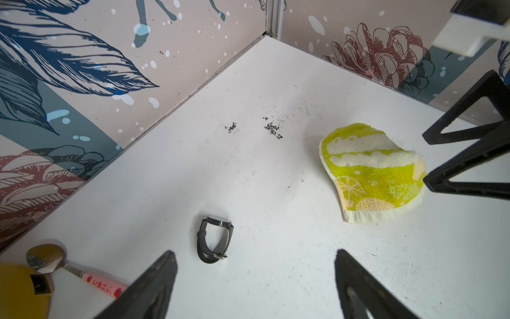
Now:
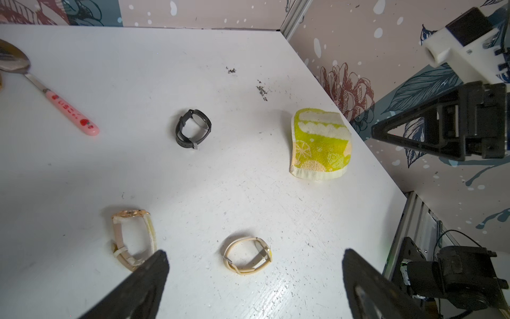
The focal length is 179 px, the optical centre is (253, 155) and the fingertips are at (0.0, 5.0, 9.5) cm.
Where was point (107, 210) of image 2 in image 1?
out of view
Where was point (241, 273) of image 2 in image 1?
out of view
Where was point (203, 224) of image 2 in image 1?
out of view
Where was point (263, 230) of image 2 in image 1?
out of view
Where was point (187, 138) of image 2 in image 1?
[212, 252]
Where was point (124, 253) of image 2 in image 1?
out of view
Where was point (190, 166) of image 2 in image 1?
[228, 283]
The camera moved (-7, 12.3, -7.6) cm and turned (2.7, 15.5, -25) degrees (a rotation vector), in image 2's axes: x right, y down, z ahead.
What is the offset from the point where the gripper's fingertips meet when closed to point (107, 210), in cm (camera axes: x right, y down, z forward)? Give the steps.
In image 1: out of view, so can't triangulate
Depth ≈ 23.0 cm
Right of the camera ≈ -18.8 cm
Down from the camera ≈ 6.6 cm
Offset = (right, down, depth) − fingertips = (-18.8, 6.6, 23.0) − (0.0, 5.0, 9.5) = (-18.8, 1.6, 13.5) cm
Is that point where the fingertips would close? no
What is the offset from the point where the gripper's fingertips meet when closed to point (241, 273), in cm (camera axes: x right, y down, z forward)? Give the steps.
In image 1: out of view, so can't triangulate
Depth ≈ 25.5 cm
Right of the camera ≈ -1.7 cm
Down from the camera ≈ 15.6 cm
Offset = (right, down, depth) − fingertips = (-1.7, 15.6, 25.5) − (0.0, 5.0, 9.5) = (-1.7, 10.6, 16.0) cm
Is that point where the fingertips would close? no
